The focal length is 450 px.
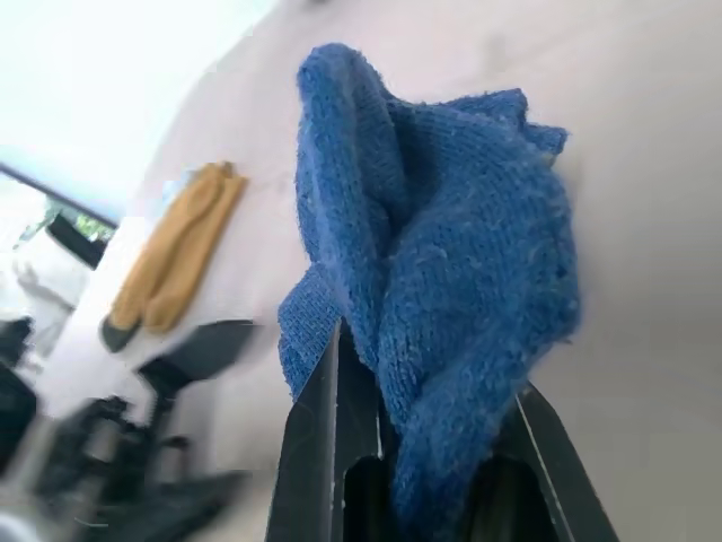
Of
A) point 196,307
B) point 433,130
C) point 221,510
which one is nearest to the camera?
point 433,130

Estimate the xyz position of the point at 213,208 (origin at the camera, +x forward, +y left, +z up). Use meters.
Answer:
(0.378, 0.121, 0.053)

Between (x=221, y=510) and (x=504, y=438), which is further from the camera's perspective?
(x=221, y=510)

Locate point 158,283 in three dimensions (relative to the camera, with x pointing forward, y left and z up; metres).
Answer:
(0.377, 0.168, -0.011)

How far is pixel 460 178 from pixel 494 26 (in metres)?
0.19

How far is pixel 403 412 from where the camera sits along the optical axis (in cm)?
6.0

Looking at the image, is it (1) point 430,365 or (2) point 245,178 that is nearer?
(1) point 430,365

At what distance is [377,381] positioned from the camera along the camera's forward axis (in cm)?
6.5

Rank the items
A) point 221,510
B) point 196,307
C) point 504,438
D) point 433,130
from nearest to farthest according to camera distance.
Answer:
point 504,438 → point 433,130 → point 221,510 → point 196,307

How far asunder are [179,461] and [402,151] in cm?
20.6

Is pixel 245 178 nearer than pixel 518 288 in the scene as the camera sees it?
No

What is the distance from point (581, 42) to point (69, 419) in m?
0.27

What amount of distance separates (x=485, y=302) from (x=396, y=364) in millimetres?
15

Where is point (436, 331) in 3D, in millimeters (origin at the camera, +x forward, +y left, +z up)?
(62, -11, -8)

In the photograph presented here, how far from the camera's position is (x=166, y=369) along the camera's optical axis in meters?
0.23

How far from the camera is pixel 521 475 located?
0.06 meters

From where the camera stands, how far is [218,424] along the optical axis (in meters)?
0.24

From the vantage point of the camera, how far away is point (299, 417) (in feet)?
0.20

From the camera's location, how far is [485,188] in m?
0.07

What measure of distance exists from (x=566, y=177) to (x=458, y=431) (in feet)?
0.41

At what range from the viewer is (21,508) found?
18.8 cm

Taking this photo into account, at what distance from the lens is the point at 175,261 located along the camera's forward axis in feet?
1.23

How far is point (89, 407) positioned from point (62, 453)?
0.83 inches
